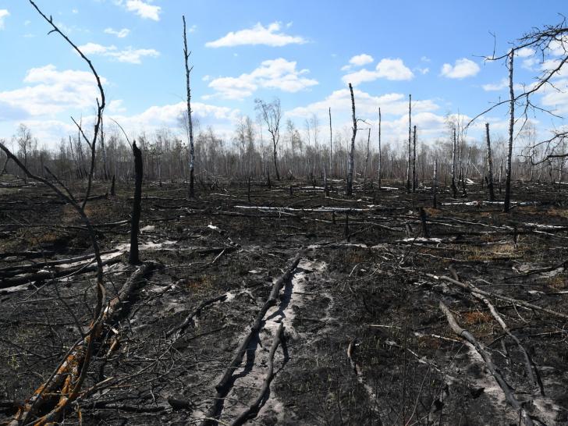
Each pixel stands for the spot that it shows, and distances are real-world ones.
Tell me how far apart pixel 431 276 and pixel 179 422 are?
5.57 meters

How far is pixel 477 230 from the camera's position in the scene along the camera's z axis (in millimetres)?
12502

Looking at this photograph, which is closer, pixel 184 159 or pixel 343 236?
pixel 343 236

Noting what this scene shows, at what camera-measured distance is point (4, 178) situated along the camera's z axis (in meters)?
45.4

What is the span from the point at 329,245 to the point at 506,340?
579cm

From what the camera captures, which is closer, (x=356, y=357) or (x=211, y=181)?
(x=356, y=357)

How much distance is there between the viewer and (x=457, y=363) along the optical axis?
4.83 meters

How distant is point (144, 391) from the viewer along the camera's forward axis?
4.27m

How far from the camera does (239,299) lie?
7.04m

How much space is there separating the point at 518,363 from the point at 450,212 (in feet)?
40.7

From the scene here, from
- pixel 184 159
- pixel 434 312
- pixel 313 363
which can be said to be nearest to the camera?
pixel 313 363

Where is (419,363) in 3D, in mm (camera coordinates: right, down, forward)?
(1682, 1866, 4815)

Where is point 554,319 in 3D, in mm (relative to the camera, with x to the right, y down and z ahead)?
(4092, 1612, 5876)

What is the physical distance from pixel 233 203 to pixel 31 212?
8.92 meters

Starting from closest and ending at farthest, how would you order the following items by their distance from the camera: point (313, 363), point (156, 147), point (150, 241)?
point (313, 363), point (150, 241), point (156, 147)

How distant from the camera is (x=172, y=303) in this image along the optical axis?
6.96 metres

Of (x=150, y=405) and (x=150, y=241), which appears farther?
(x=150, y=241)

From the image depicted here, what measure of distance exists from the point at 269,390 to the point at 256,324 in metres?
1.51

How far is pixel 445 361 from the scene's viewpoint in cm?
486

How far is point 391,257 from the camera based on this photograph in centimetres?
930

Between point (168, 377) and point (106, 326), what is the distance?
167cm

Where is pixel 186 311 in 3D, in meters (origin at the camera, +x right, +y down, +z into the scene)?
(-1.65, 1.66, 6.51)

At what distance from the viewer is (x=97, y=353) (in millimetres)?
4702
